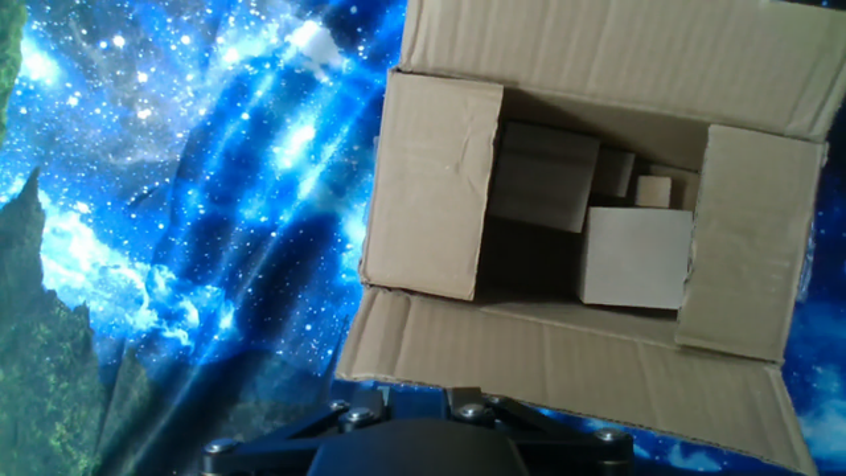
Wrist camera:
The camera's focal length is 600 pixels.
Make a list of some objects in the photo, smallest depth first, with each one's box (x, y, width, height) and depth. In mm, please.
1. open cardboard box: [337, 0, 509, 473]; 274 mm
2. white block: [579, 208, 114, 101]; 356 mm
3. white block: [488, 123, 112, 110]; 362 mm
4. white block: [591, 147, 45, 50]; 388 mm
5. white block: [636, 176, 37, 33]; 398 mm

